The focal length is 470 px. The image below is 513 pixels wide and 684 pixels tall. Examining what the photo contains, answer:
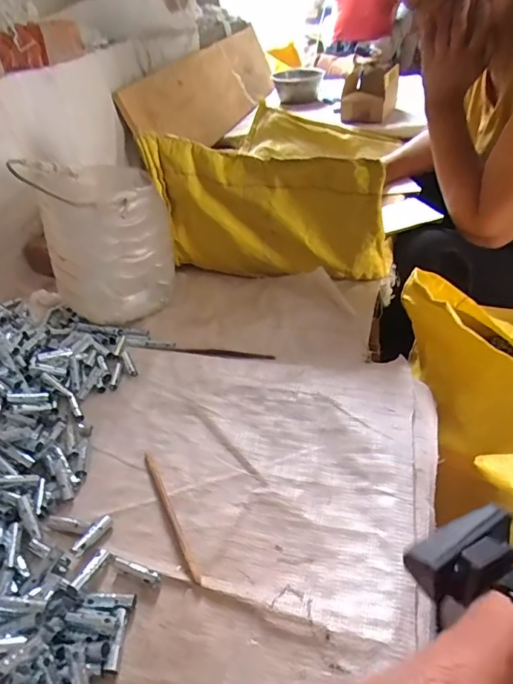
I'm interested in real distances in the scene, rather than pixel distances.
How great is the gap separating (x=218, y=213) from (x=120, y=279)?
0.158m

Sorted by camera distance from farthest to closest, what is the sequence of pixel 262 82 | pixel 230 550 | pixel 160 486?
pixel 262 82
pixel 160 486
pixel 230 550

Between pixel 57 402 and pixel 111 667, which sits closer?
pixel 111 667

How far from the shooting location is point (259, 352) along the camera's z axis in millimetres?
578

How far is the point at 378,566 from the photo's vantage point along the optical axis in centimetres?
35.1

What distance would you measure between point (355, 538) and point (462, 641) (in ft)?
0.430

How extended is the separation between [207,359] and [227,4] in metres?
2.564

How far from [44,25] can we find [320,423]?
0.640 meters

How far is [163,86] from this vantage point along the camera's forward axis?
91.8cm

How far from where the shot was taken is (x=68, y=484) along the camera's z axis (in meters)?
0.425

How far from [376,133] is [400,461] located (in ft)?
2.797

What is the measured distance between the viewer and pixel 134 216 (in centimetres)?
57.1

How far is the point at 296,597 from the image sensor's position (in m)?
0.339

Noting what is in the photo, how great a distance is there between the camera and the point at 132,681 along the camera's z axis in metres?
0.311

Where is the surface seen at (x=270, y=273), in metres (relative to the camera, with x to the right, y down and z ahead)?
(0.020, -0.101, 0.687)

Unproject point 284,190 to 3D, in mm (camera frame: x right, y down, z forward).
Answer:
(35, -188, 581)

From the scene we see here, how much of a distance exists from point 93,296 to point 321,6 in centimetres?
175.7

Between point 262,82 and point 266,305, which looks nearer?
point 266,305

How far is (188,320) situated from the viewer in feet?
2.103

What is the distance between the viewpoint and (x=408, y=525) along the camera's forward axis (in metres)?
0.370

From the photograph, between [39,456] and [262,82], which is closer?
[39,456]

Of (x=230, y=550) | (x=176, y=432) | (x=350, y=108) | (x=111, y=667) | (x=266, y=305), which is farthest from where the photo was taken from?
(x=350, y=108)

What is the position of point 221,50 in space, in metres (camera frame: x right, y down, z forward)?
(-0.081, -0.667, 1.071)
